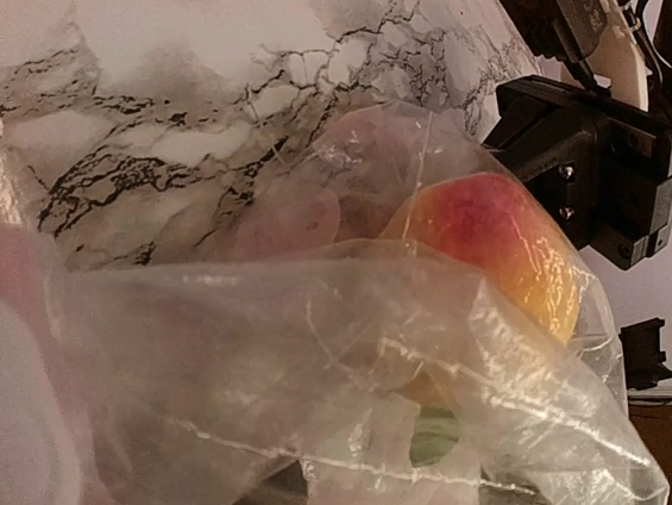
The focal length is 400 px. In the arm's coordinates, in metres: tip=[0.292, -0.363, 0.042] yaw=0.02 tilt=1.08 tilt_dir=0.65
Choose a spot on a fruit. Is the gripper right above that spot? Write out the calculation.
Fruit: at (500, 244)
Where the gripper would land: (295, 440)
Offset right in the picture ≈ 0.014 m
Offset up in the picture ≈ 0.057 m
Picture right, in the arm's axes = (cos(yaw), sin(yaw)) = (cos(0.02), sin(0.02)) = (1.000, 0.020)
Picture up, in the arm's axes = (-sin(yaw), cos(yaw)) = (-0.020, 1.000)
Move = offset right · picture right + offset up · picture up = 0.014 · (1.000, 0.020) + 0.057 · (-0.020, 1.000) = (0.013, 0.057) m
New position = tip + move = (0.292, -0.363) + (0.013, 0.057) = (0.305, -0.306) m
Distance to move = √(0.013² + 0.057²) = 0.058 m
Lined up (within 0.02 m)? 0.058 ≥ 0.02, so no
